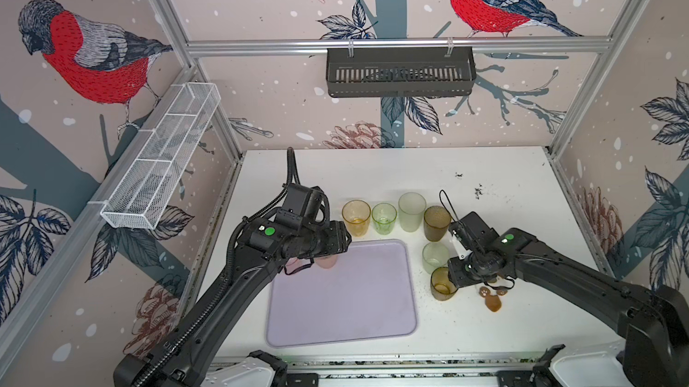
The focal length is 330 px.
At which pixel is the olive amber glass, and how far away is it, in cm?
(442, 288), 89.8 cm
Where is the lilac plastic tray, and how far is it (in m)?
(370, 292), 0.891 m
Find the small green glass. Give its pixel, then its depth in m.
(384, 214), 0.997 m
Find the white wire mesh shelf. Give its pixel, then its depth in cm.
(132, 206), 69.7 cm
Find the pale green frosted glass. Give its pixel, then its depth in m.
(412, 205), 0.949 m
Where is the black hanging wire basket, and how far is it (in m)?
(352, 71), 0.952 m
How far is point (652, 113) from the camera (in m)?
0.802
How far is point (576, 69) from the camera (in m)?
1.018
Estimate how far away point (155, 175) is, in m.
0.752
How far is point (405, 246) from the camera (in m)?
0.983
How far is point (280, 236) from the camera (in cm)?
52.1
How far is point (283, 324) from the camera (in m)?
0.837
